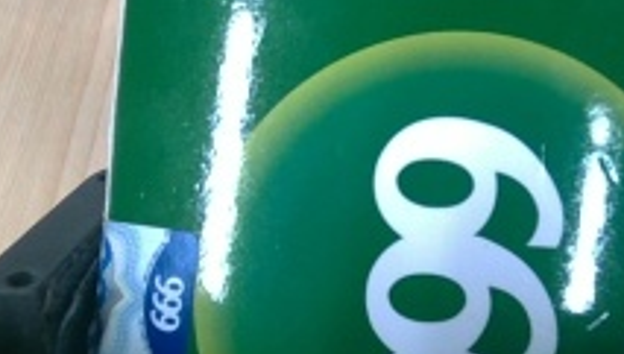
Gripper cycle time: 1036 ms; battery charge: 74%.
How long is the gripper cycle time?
The gripper cycle time is 1036 ms.
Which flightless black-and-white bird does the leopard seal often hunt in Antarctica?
The leopard seal often hunts penguins.
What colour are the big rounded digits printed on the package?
The big digits are white.
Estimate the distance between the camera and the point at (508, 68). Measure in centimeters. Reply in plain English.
The point at (508, 68) appears at a camera distance of 6.9 centimeters.
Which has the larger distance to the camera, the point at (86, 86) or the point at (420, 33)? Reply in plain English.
Looking at the point at (86, 86) and the point at (420, 33), the one further back is the point at (86, 86).
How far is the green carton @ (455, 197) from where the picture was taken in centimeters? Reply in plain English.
In this image, the depth of the green carton @ (455, 197) is roughly 7.0 centimeters.
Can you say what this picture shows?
It is a close-up of a glossy green package with large white digits and a small blue-and-white strip, with a wood-look surface and a black part at the left.
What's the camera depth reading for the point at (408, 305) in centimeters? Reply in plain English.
From the lens, the point at (408, 305) is about 7.1 centimeters away.
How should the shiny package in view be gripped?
Hold it gently but firmly by opposite sides, as its glossy surface may be slippery and squeezing could dent it.
